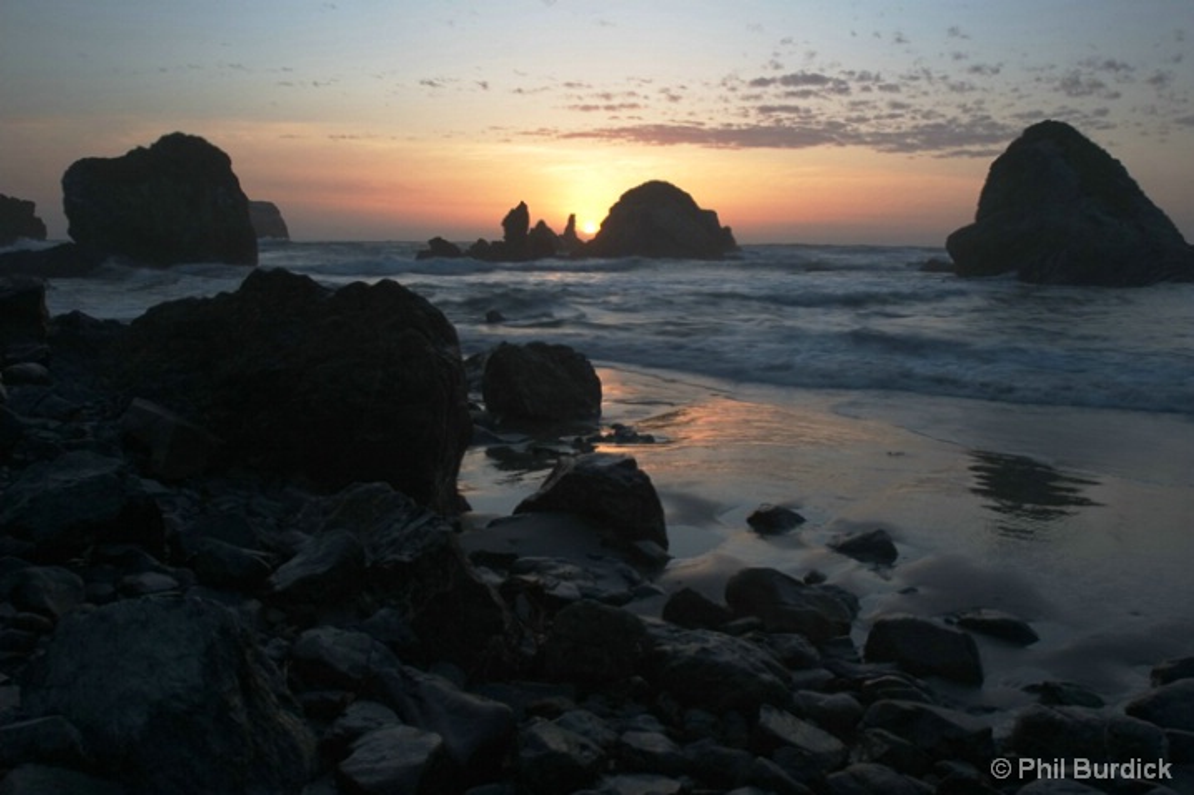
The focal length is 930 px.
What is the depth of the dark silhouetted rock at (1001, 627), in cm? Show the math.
Opposite edges: (956, 615), (1038, 641)
True span ≈ 36.2 cm
Span in pixels = √((1038 − 956)² + (641 − 615)²) = 86 px
Depth = focal length × true span / span in pixels = 930 × 36.2 / 86 = 391.5 cm
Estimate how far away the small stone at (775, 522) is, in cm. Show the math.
Opposite edges: (746, 520), (805, 520)
True span ≈ 34.5 cm
Span in pixels = 805 − 746 = 59 px
Depth = focal length × true span / span in pixels = 930 × 34.5 / 59 = 543.8 cm
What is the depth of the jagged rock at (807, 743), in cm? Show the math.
Opposite edges: (758, 716), (842, 765)
True span ≈ 29.3 cm
Span in pixels = √((842 − 758)² + (765 − 716)²) = 97 px
Depth = focal length × true span / span in pixels = 930 × 29.3 / 97 = 280.9 cm
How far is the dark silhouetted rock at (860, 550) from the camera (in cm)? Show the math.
Opposite edges: (830, 544), (898, 550)
True span ≈ 35.9 cm
Span in pixels = √((898 − 830)² + (550 − 544)²) = 68 px
Depth = focal length × true span / span in pixels = 930 × 35.9 / 68 = 491.0 cm
